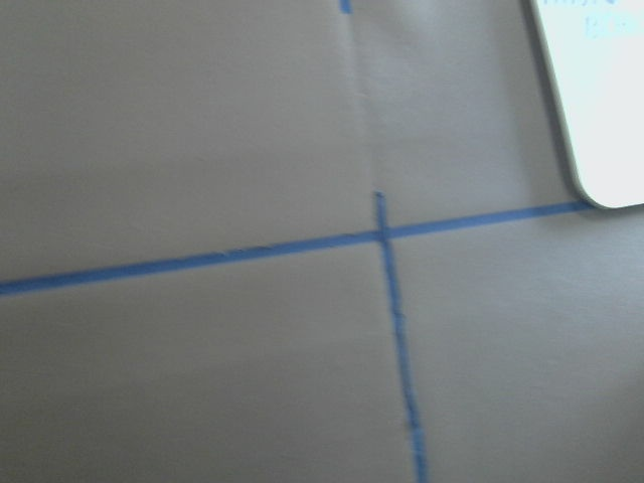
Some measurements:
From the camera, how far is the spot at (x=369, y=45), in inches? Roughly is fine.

approx. 17 in

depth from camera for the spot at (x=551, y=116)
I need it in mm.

approx. 455 mm

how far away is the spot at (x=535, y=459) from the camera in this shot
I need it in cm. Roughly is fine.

approx. 40 cm

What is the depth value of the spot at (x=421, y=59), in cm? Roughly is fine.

approx. 43 cm

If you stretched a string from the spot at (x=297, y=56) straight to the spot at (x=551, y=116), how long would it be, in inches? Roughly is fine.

approx. 10 in

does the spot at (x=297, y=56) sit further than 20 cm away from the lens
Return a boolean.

true

